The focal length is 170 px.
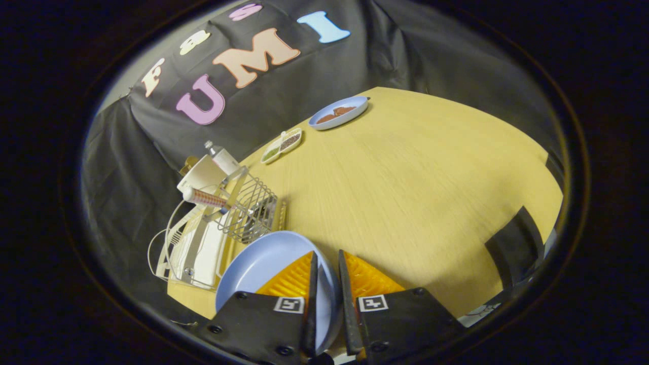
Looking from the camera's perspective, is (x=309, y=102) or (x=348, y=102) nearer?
(x=348, y=102)

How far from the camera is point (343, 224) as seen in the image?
0.665ft

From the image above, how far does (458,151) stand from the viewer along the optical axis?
7.08 inches

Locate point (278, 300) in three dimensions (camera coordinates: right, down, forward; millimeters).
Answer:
(-25, 65, 64)

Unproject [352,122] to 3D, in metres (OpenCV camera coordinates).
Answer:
(0.063, -0.199, 0.394)

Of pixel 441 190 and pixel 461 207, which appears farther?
pixel 441 190

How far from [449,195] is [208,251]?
48.5 cm

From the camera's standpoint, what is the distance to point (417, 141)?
23.7 cm

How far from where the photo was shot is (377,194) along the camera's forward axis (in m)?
0.21

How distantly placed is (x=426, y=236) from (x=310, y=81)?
2.584 ft

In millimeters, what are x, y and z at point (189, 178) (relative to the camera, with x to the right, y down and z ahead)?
(-497, -46, 443)

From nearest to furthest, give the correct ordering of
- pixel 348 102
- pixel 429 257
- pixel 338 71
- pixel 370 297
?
pixel 370 297
pixel 429 257
pixel 348 102
pixel 338 71

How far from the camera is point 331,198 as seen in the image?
247 millimetres

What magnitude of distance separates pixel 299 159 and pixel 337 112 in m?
0.23

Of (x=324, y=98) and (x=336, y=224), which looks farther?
(x=324, y=98)

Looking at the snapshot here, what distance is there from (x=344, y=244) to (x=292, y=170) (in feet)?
0.82

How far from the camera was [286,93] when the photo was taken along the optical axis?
635 mm

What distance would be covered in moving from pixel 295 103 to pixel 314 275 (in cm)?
79.8

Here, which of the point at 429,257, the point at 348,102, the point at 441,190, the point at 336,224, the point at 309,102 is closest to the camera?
the point at 429,257

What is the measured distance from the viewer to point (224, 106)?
626 mm

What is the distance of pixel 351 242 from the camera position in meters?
0.18

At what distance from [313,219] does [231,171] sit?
43.2 centimetres

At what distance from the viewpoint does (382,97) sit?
437 millimetres
